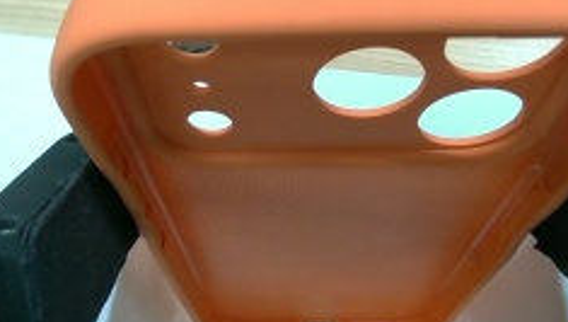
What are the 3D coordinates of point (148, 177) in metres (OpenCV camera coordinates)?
(-0.022, 0.003, 0.087)

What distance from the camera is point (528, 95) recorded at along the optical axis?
0.072 metres

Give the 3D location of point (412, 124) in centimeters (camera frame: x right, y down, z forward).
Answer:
(1.9, -0.5, 7.8)

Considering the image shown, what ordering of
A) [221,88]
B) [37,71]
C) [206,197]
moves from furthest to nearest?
[37,71] > [206,197] > [221,88]

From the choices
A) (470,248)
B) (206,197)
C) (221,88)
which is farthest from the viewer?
(470,248)

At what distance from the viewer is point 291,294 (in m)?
0.156

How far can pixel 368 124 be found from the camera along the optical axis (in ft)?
0.255

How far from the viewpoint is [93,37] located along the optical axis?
54mm

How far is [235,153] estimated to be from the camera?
84 mm

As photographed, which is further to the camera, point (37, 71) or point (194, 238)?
point (37, 71)

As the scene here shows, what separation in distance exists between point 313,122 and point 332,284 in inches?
3.06

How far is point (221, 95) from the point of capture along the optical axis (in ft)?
0.237

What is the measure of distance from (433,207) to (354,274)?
46mm

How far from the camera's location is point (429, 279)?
0.456ft

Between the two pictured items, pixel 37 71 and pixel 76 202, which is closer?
pixel 76 202

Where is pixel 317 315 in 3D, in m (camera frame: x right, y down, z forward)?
(0.011, 0.050, 0.174)

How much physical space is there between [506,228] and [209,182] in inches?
2.13

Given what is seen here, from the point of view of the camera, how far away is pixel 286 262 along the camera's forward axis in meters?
0.127

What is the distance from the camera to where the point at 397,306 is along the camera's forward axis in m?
0.164

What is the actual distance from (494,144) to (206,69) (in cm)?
4.6

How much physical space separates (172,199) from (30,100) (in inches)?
7.49

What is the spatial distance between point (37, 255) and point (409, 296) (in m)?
0.114

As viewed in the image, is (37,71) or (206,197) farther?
(37,71)
